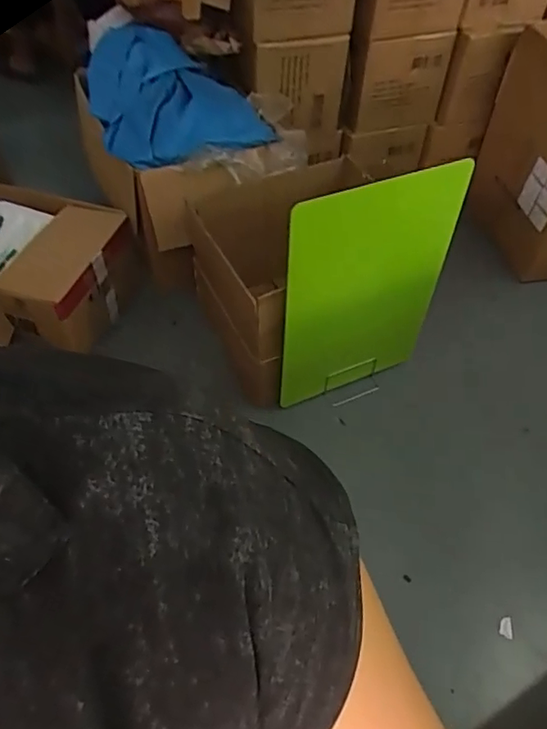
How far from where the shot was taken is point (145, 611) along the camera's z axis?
17.4 centimetres

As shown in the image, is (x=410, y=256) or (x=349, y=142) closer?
(x=410, y=256)

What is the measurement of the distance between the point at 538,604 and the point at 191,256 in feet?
3.729

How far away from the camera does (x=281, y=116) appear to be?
1753 millimetres

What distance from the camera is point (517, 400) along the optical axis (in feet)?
4.735

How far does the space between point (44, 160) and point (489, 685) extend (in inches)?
74.80

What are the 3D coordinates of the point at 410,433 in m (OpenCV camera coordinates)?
(0.368, 0.185, 1.478)

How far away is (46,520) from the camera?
0.165 m

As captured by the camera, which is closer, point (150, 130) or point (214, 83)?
point (150, 130)

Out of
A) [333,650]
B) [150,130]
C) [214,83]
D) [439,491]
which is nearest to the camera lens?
[333,650]

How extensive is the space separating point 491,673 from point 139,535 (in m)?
1.110

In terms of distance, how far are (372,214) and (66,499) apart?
38.51 inches

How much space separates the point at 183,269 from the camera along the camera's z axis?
1.512m

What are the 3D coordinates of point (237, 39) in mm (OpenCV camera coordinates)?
(-106, -968, 1643)

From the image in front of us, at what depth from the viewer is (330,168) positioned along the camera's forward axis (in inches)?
57.46

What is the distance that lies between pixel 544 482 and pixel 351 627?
1.270m

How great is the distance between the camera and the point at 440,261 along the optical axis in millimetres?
1123

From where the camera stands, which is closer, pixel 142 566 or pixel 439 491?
pixel 142 566

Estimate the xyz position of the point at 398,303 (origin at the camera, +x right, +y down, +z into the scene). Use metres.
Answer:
(0.281, -0.137, 1.239)

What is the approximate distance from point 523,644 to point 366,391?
67.1 centimetres

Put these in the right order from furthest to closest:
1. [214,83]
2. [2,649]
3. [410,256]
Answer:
[214,83], [410,256], [2,649]

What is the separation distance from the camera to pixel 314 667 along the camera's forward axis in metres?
0.206

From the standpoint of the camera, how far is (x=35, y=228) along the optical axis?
5.075 feet
